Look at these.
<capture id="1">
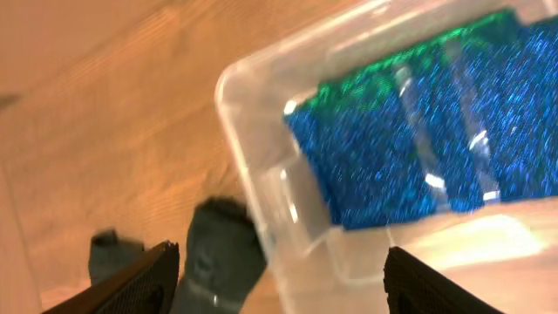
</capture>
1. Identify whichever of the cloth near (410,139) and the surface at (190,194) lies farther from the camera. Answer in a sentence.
The surface at (190,194) sits farther back.
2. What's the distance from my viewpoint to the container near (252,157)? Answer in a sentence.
The camera is 252 millimeters from the container near (252,157).
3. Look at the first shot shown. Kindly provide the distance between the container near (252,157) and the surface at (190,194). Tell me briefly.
About 212 millimeters, straight-line.
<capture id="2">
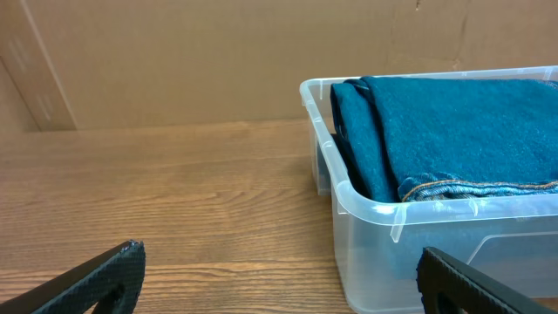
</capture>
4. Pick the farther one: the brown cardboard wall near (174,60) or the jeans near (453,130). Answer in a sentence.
That would be the brown cardboard wall.
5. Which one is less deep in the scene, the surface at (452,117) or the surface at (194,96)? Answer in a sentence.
Pretty sure it's the surface at (452,117).
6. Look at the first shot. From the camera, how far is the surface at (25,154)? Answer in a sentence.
The depth is 547 millimeters.
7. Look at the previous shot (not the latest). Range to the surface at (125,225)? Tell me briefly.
473 millimeters, roughly.
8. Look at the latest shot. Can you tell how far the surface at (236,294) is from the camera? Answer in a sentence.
I'd say 264 millimeters.
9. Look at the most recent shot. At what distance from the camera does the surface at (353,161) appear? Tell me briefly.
Around 266 millimeters.
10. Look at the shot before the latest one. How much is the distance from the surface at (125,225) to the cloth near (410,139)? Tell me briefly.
Estimated: 455 millimeters.
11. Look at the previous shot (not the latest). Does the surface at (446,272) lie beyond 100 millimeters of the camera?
yes
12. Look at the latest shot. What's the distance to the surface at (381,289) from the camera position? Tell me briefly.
Roughly 221 millimeters.
